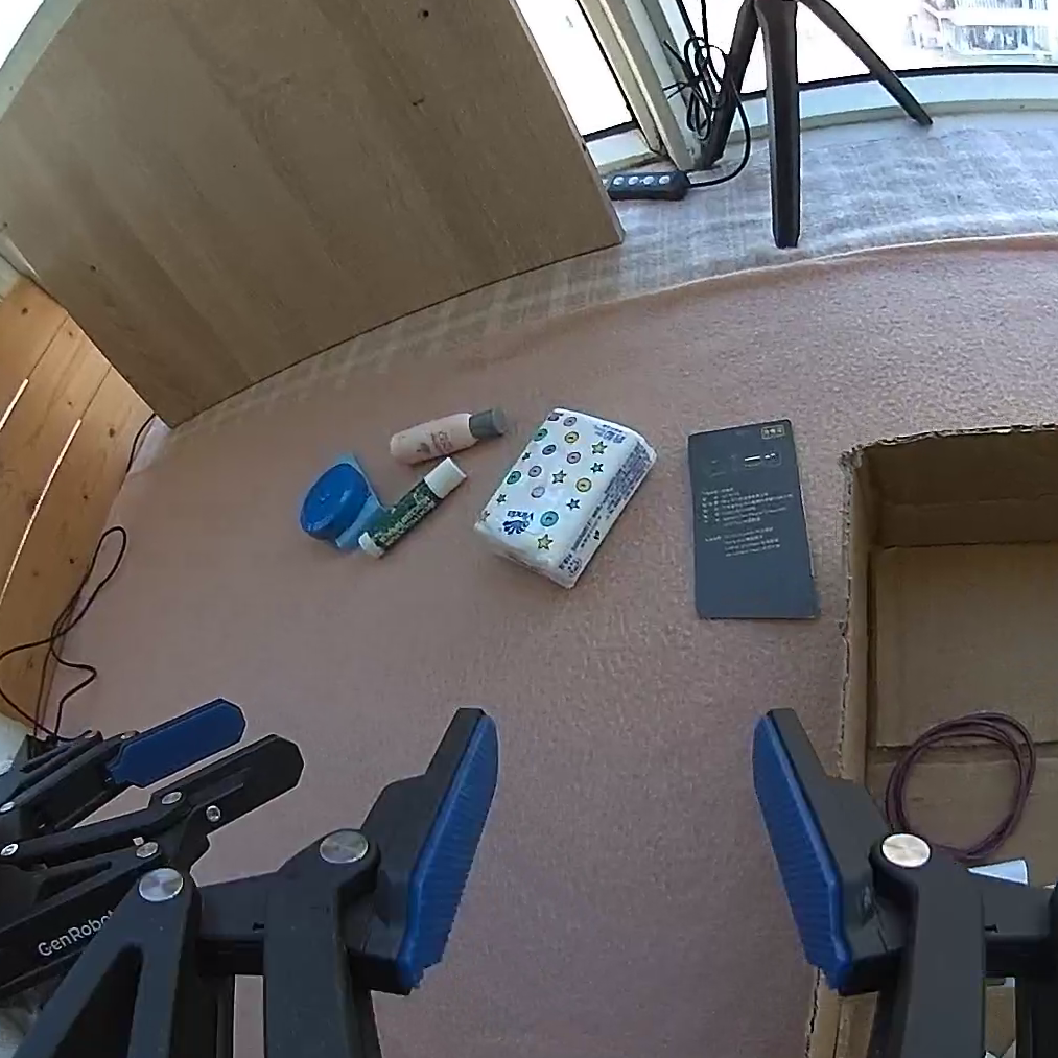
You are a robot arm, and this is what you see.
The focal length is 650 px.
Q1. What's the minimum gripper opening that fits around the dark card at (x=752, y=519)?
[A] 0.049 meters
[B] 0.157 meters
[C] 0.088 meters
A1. A

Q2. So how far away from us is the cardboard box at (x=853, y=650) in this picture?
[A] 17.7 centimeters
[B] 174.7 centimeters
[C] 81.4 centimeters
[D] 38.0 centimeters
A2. A

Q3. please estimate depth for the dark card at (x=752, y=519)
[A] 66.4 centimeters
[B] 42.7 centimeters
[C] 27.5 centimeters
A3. C

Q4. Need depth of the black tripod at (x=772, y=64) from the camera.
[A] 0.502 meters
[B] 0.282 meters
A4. B

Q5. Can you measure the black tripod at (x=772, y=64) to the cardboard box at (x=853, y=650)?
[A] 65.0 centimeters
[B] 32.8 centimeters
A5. B

